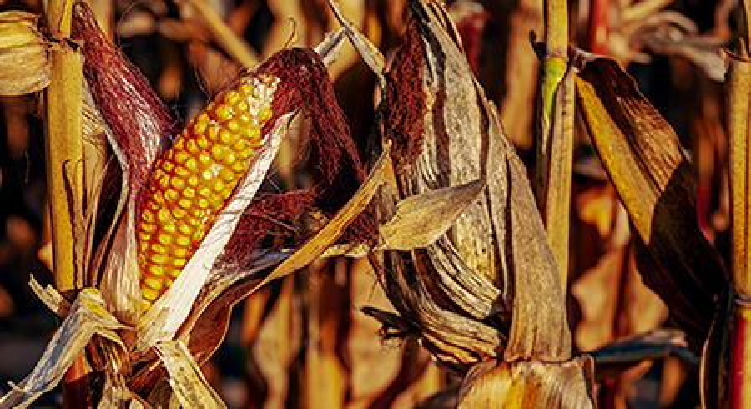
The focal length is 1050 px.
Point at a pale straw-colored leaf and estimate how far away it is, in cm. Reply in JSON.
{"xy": [207, 251], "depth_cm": 66.8}
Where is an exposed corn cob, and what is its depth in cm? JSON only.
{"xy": [199, 181], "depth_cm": 64.1}
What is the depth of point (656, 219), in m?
0.826
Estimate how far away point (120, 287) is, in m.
0.649
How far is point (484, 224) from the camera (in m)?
0.770
